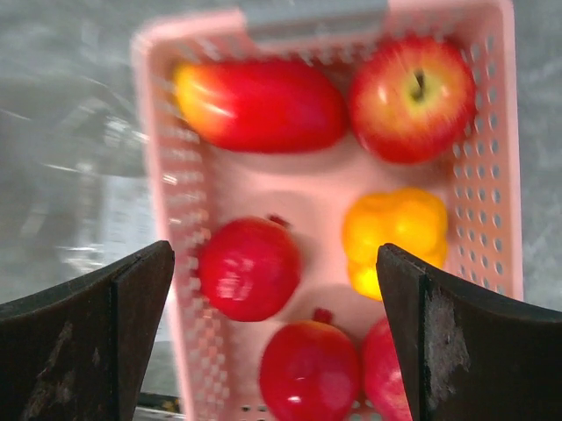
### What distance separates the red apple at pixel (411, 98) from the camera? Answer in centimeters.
20.0 centimeters

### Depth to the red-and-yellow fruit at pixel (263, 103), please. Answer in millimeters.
216 millimeters

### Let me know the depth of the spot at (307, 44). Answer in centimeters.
21.6 centimeters

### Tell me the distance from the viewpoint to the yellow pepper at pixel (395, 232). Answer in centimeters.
19.8 centimeters

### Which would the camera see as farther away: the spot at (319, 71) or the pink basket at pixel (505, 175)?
the spot at (319, 71)

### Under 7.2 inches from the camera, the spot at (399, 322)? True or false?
true

